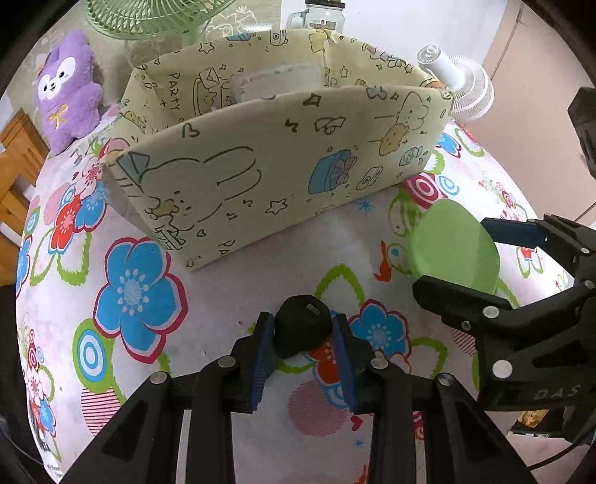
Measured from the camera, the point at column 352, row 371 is 0.075 metres away.
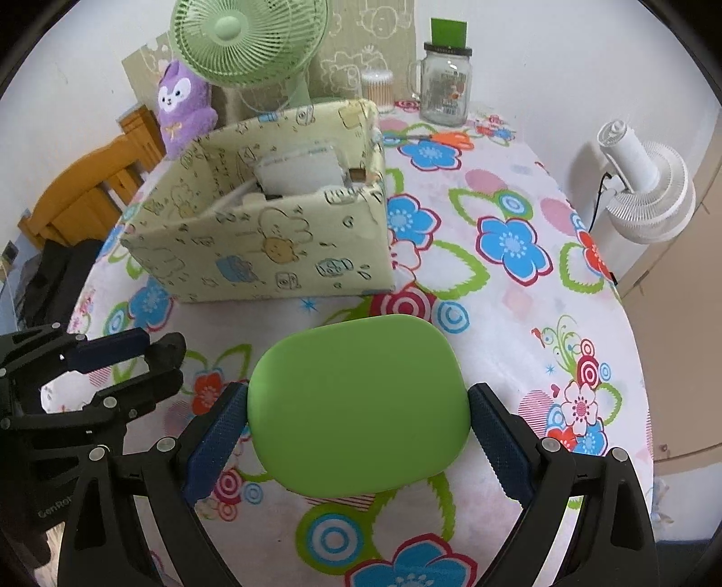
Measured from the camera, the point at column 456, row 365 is 0.110 metres away.
